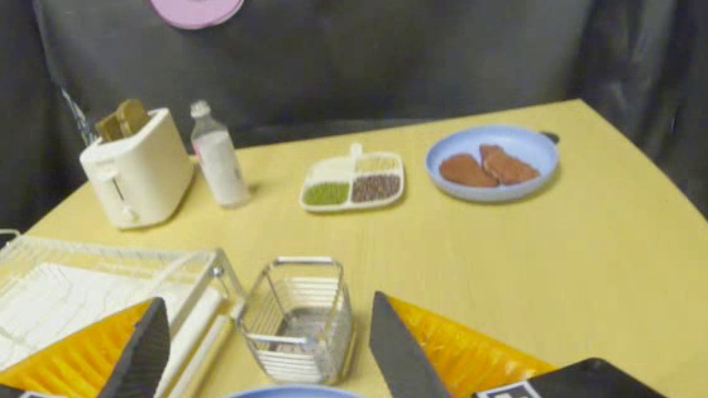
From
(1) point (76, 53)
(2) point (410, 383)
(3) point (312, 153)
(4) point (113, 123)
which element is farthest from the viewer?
(1) point (76, 53)

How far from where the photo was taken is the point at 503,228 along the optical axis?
0.49m

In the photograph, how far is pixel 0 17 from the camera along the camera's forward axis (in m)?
0.67

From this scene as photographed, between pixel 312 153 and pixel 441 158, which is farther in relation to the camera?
pixel 312 153

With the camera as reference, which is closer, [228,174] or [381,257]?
[381,257]

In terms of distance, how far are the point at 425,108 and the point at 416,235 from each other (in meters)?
0.45

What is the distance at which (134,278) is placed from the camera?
501 mm

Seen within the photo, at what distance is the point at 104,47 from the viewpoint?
0.85 metres

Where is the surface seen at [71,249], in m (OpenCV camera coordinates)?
(-0.388, 0.097, 0.483)

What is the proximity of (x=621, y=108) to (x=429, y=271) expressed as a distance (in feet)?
2.20

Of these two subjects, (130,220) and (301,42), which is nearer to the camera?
(130,220)

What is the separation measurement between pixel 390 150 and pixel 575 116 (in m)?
0.35

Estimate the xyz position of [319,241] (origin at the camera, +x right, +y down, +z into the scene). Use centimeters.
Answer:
(-4.4, 6.5, 53.7)

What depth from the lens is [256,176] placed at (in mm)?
714

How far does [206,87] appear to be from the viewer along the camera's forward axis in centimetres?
90.3

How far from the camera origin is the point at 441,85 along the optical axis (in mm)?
828

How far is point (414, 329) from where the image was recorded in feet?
0.41

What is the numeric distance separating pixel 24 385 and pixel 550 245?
482 millimetres

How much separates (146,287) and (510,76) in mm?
791

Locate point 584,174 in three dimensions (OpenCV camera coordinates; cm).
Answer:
(33.5, -2.6, 53.0)

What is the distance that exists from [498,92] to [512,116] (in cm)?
13.3

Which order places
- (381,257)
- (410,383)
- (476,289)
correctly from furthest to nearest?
(381,257) → (476,289) → (410,383)

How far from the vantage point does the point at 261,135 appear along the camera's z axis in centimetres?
96.5
